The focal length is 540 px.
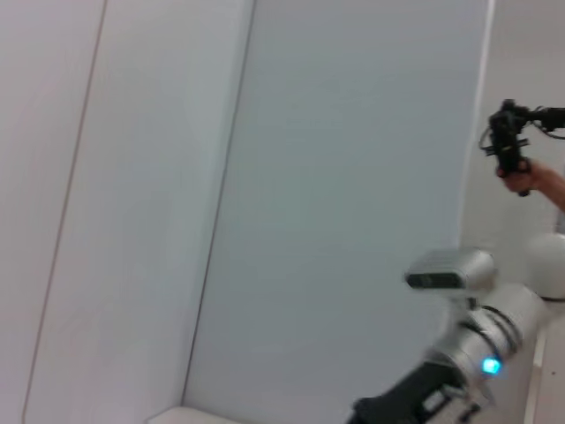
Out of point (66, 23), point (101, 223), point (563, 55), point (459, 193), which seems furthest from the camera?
point (563, 55)

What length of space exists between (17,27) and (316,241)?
53.6cm

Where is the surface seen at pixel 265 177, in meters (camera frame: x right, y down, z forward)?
(-0.019, -0.062, 0.897)

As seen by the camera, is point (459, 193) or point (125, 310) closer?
point (125, 310)

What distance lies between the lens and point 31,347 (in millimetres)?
519

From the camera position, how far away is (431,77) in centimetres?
86.2

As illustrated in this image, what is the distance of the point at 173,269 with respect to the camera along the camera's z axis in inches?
30.60

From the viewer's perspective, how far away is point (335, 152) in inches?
34.57

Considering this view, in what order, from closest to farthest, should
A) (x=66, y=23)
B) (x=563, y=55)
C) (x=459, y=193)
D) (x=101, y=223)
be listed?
(x=66, y=23)
(x=101, y=223)
(x=459, y=193)
(x=563, y=55)

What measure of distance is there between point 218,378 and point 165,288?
0.655ft

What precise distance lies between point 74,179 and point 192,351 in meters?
0.424

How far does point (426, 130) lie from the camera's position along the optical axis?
85.2 cm

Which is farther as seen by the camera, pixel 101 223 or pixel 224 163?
pixel 224 163

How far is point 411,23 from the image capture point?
2.890ft

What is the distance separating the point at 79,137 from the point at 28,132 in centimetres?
7.1

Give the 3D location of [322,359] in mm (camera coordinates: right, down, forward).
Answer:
(71, 226, 836)

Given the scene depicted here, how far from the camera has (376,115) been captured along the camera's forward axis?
34.34 inches

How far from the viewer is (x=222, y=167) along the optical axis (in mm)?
904

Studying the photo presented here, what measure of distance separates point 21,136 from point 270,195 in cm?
47.0

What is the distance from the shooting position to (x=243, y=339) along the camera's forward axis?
2.839 feet

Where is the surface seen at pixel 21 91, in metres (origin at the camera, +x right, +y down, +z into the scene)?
(-0.219, -0.106, 0.466)

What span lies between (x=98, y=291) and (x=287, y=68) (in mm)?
504
